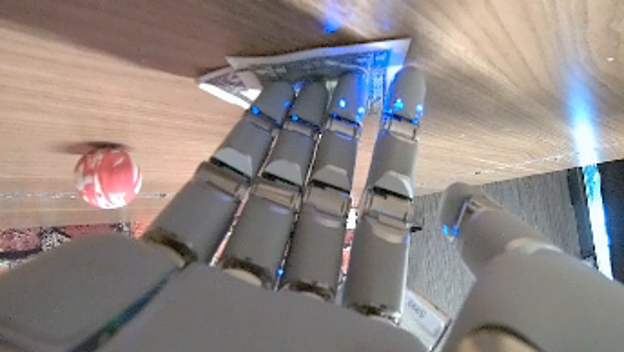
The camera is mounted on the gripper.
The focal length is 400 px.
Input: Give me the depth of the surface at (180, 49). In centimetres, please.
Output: 13 centimetres
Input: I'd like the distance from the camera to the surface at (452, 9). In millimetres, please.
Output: 119 millimetres
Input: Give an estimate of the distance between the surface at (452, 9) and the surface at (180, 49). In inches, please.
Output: 3 inches
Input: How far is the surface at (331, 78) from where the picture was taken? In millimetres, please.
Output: 141 millimetres
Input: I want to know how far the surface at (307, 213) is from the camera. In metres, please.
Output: 0.11 metres
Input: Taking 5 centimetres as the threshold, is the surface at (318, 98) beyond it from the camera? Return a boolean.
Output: true
